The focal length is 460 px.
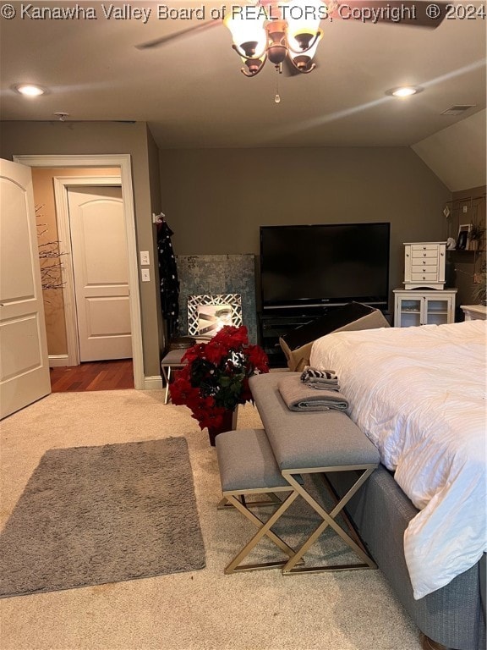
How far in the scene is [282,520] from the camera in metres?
2.30

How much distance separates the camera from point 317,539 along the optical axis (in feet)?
7.00

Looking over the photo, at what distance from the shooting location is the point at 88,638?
166 cm

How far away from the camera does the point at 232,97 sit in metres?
3.43

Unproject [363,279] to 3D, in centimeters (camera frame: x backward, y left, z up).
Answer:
(-524, -136, 51)

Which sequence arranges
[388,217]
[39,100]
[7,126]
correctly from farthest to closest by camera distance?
[388,217] → [7,126] → [39,100]

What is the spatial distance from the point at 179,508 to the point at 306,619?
3.03 feet

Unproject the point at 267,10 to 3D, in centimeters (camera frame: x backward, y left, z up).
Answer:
(-196, -10, 133)

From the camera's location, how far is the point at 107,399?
13.9 ft

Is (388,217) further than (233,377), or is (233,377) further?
(388,217)

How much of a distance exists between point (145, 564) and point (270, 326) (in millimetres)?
3297

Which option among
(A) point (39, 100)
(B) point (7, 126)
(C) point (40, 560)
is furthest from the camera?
(B) point (7, 126)

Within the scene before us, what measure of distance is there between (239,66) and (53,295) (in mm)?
3647

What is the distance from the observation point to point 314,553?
2068mm

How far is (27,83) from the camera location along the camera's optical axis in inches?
119

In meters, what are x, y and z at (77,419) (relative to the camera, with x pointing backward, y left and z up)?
(-3.76, 1.35, -0.76)

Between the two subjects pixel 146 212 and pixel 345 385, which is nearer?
pixel 345 385

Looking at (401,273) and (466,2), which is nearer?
(466,2)

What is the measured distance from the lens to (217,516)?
7.76ft

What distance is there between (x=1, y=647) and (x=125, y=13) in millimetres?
2689

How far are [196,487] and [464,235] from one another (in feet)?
13.1

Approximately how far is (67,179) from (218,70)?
3038mm

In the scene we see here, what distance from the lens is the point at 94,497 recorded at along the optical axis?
8.38 feet
